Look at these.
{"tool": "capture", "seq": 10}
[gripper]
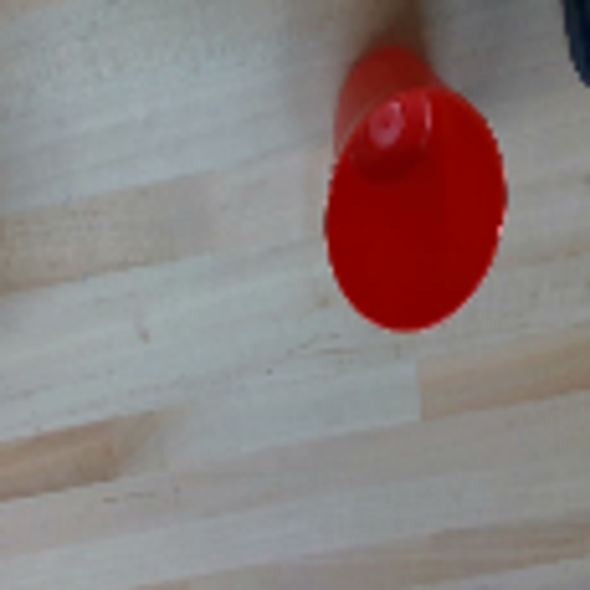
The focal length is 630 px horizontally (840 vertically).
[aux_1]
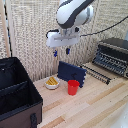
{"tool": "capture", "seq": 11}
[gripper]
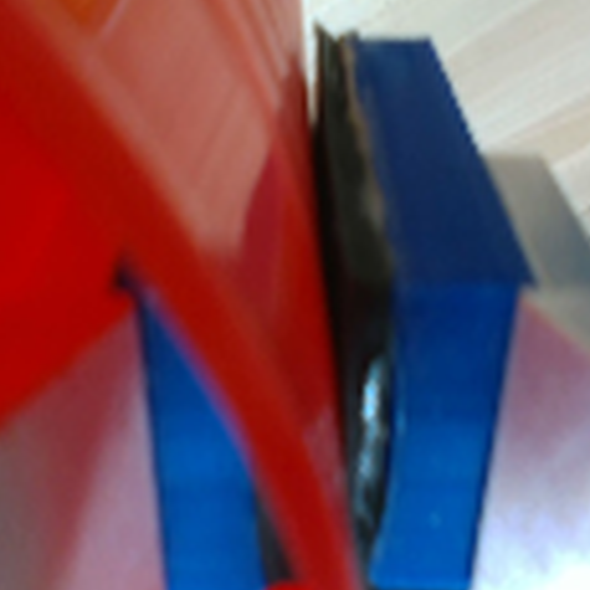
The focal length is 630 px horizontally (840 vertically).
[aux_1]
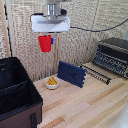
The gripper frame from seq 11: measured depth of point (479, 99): 18.1 in.
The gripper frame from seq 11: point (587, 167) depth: 19.3 in.
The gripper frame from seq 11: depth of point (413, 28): 17.0 in.
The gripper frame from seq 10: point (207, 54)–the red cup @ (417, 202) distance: 4.8 in.
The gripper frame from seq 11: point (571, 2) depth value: 16.8 in.
